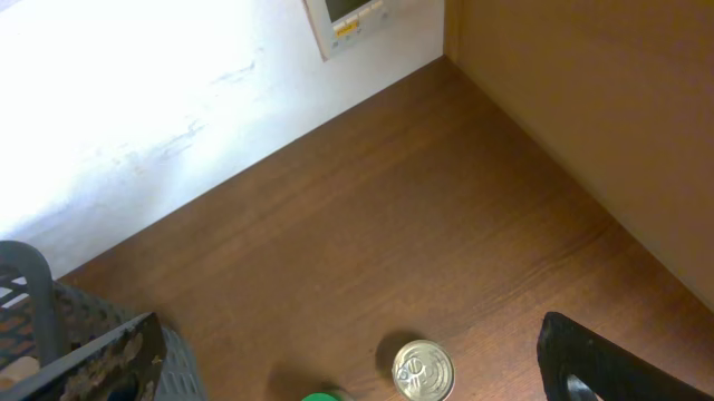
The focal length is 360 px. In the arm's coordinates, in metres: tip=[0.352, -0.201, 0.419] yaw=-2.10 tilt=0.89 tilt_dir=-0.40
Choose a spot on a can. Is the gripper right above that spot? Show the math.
Can: at (422, 368)
Where the gripper would land: (406, 365)
Error right in the picture: about 0.019 m
Error up in the picture: about -0.003 m
Picture right, in the arm's axes = (cos(yaw), sin(yaw)) = (cos(-2.10), sin(-2.10)) = (-0.505, -0.863)
Picture up, in the arm's axes = (-sin(yaw), cos(yaw)) = (0.863, -0.505)
Move = error right * picture right + error up * picture up = 0.019 * (-0.505, -0.863) + (-0.003) * (0.863, -0.505) = (-0.012, -0.015) m
Goal = tip + move = (0.352, -0.201) + (-0.012, -0.015) = (0.340, -0.216) m
Length of the move = sqrt((-0.012)^2 + (-0.015)^2) = 0.019 m
Lined up (within 0.02 m)? 0.019 < 0.02, so yes
